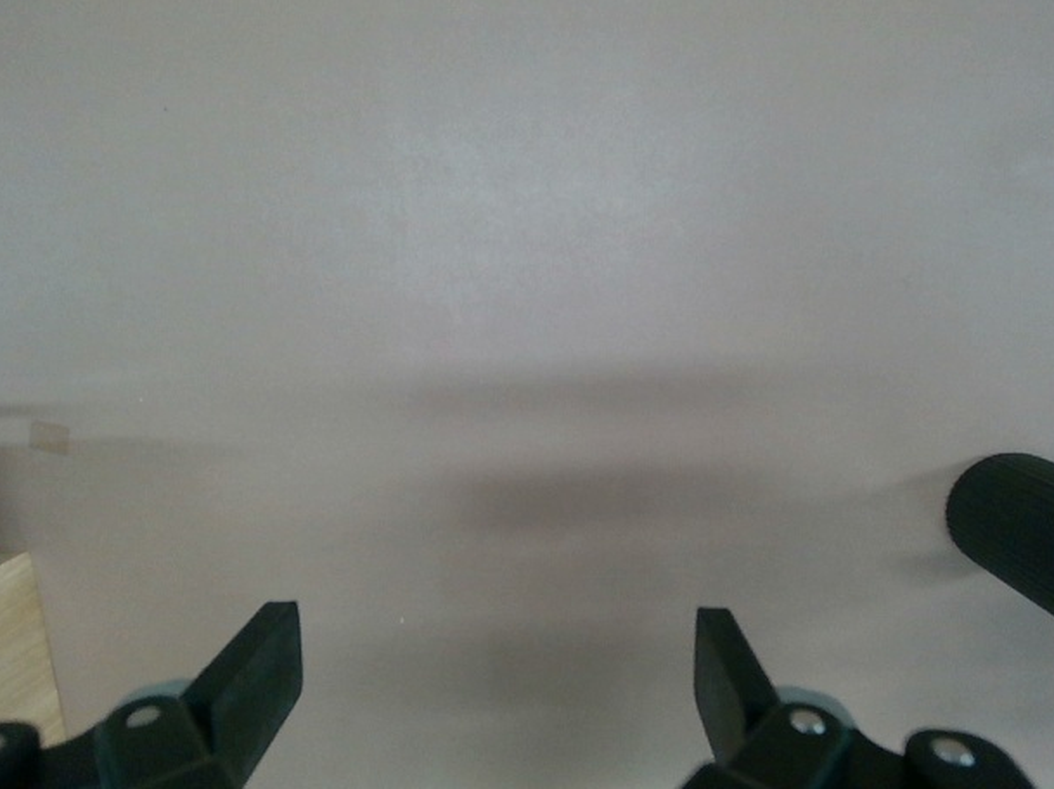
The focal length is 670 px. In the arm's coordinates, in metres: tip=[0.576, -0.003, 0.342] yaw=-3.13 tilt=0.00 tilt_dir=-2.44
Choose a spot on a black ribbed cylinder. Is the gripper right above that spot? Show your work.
Black ribbed cylinder: pixel (1030, 528)
Spot straight below the gripper: (528, 403)
Gap right in the image ~ 0.330 m
Gap up in the image ~ -0.074 m
Image right, in the arm's axes = (cos(yaw), sin(yaw)) = (cos(-3.13), sin(-3.13)) = (-1.000, -0.012)
Image up, in the arm's axes = (-sin(yaw), cos(yaw)) = (0.012, -1.000)
Move = gap right * image right + gap up * image up = 0.330 * (-1.000, -0.012) + (-0.074) * (0.012, -1.000) = (-0.331, 0.070) m
Goal = tip + move = (0.576, -0.003) + (-0.331, 0.070) = (0.245, 0.067) m
Length of the move = sqrt((-0.331)**2 + 0.070**2) = 0.338 m
Lined up (within 0.02 m)? 0.338 >= 0.02, so no
